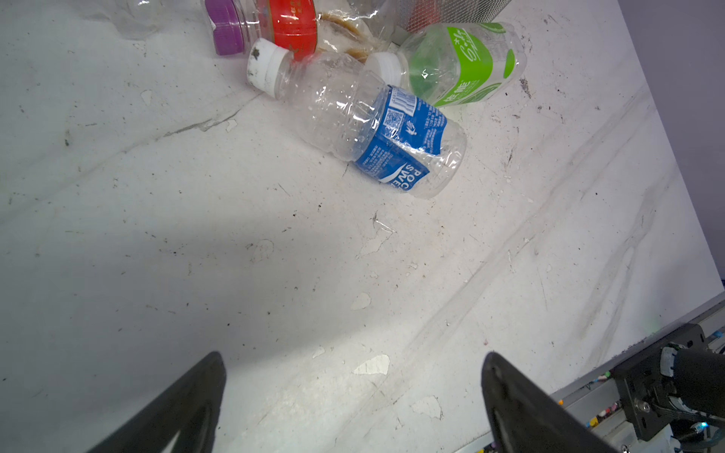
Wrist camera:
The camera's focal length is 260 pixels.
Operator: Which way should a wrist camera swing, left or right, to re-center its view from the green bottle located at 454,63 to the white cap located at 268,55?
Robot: left
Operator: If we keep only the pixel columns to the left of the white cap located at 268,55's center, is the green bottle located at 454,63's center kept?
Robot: no
